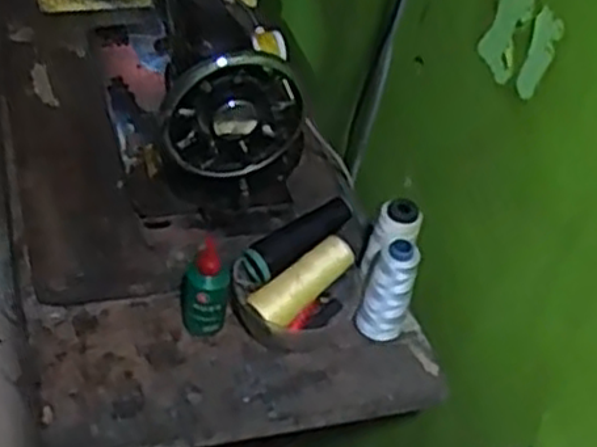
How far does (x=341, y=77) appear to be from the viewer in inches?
49.26

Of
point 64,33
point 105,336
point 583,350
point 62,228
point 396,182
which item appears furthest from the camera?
point 64,33

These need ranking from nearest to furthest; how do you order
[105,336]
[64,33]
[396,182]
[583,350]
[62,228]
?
[583,350] → [105,336] → [62,228] → [396,182] → [64,33]

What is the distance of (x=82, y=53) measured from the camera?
1.184 metres

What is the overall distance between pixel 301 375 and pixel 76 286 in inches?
9.48

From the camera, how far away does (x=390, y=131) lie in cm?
103.7

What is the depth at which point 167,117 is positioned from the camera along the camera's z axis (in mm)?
830

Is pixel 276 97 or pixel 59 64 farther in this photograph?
pixel 59 64

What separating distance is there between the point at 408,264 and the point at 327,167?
24.6 centimetres

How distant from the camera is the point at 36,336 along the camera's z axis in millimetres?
830

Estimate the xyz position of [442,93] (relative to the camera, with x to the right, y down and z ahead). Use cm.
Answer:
(15.2, -13.8, 95.4)

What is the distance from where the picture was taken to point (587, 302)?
734 millimetres

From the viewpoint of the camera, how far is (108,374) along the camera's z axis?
803 mm

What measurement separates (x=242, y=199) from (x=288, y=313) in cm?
16.7

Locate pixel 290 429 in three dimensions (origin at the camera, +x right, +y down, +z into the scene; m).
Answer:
(-0.007, 0.192, 0.807)

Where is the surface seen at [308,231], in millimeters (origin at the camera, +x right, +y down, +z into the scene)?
(10, 8, 865)

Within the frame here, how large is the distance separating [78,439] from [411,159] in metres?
0.509

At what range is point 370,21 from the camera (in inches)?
44.99

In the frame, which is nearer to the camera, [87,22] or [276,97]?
[276,97]

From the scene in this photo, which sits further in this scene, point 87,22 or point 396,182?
point 87,22

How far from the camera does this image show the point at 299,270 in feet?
2.749

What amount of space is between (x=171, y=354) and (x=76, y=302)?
4.55 inches

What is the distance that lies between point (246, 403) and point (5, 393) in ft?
3.429
